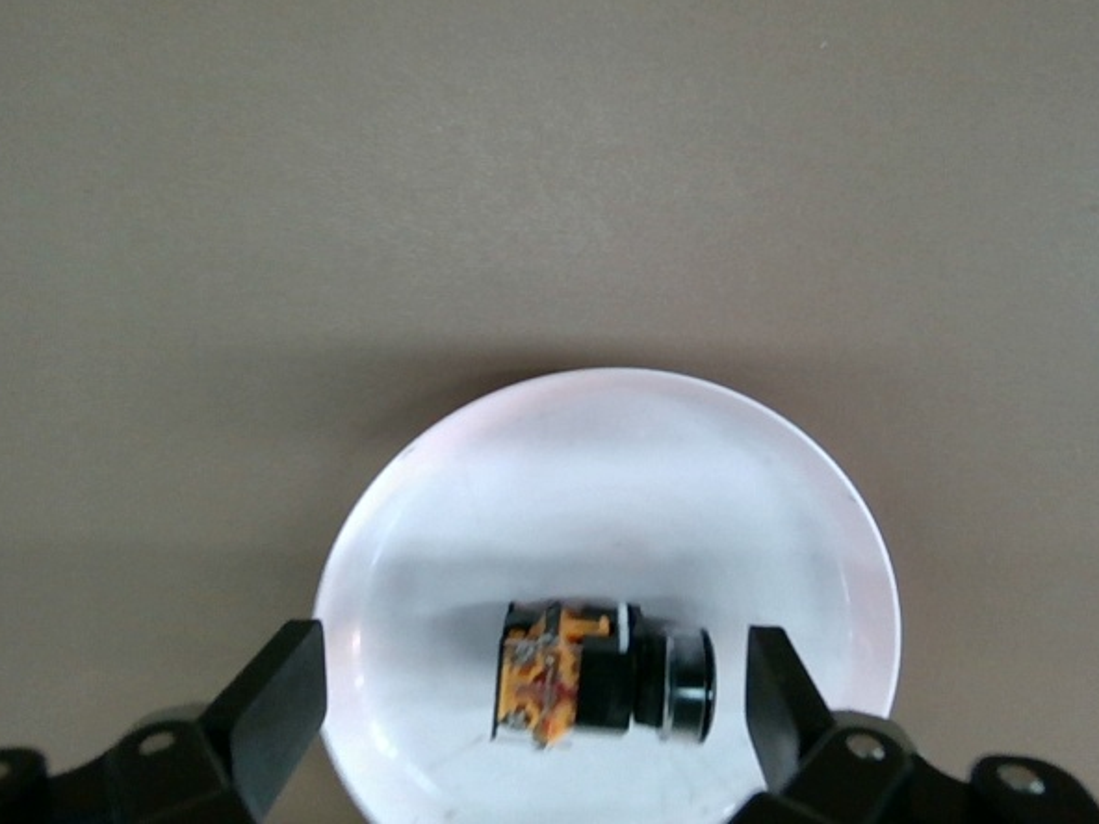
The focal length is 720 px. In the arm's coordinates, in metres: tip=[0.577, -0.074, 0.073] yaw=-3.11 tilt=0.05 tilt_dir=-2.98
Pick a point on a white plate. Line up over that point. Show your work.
White plate: at (656, 490)
Spot straight below the gripper: (543, 537)
Gap right in the image ~ 0.037 m
Gap up in the image ~ 0.015 m
Image right, in the arm's axes = (cos(yaw), sin(yaw)) = (cos(-3.11), sin(-3.11)) = (-1.000, -0.032)
Image up, in the arm's axes = (-sin(yaw), cos(yaw)) = (0.032, -1.000)
Move = gap right * image right + gap up * image up = 0.037 * (-1.000, -0.032) + 0.015 * (0.032, -1.000) = (-0.037, -0.016) m
Goal = tip + move = (0.577, -0.074) + (-0.037, -0.016) = (0.540, -0.090) m
Distance to move = sqrt((-0.037)**2 + (-0.016)**2) = 0.040 m
Lined up before moving (within 0.02 m)? 0.040 >= 0.02, so no
